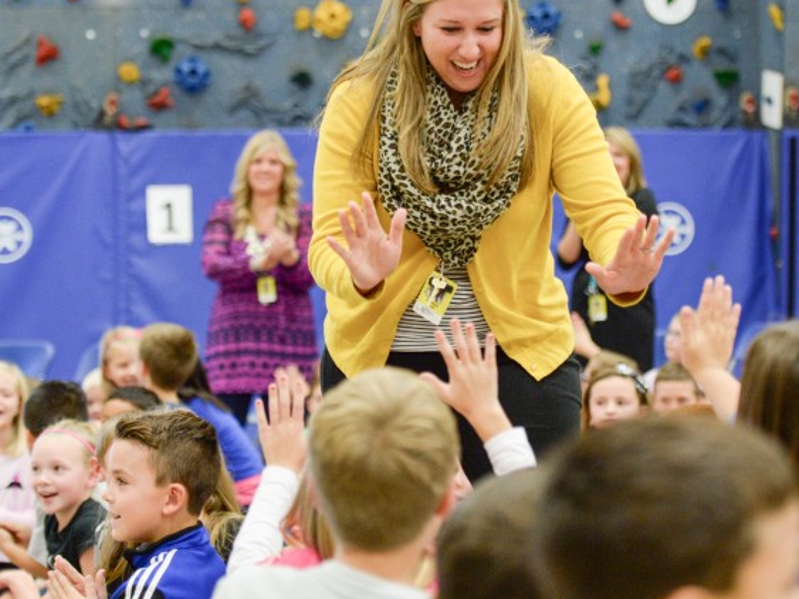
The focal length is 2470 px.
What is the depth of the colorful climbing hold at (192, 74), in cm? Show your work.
Opposite edges: (192, 55), (192, 94)
Physical size ≈ 22.5 cm
Apparent size = 94 - 55 = 39 px
Distance from the camera = focal length · physical size / apparent size = 2470 · 22.5 / 39 = 1425.0 cm
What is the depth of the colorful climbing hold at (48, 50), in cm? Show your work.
Opposite edges: (42, 35), (42, 66)
Physical size ≈ 17.6 cm
Apparent size = 66 - 35 = 31 px
Distance from the camera = focal length · physical size / apparent size = 2470 · 17.6 / 31 = 1402.3 cm
